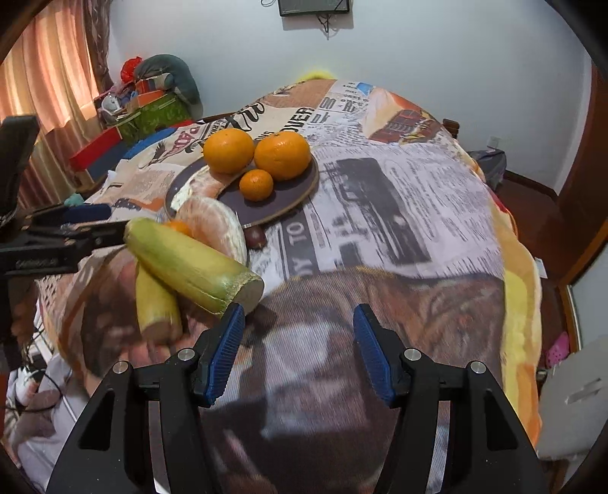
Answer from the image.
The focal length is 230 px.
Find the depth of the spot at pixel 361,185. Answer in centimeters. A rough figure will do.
approx. 26 centimeters
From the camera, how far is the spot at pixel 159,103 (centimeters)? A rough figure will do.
approx. 116 centimeters
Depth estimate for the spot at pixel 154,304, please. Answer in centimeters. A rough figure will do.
approx. 14 centimeters
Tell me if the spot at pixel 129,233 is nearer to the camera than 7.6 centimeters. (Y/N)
N
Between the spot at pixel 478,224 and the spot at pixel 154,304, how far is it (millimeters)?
approx. 337 millimeters
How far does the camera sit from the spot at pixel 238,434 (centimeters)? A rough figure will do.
approx. 11 centimeters
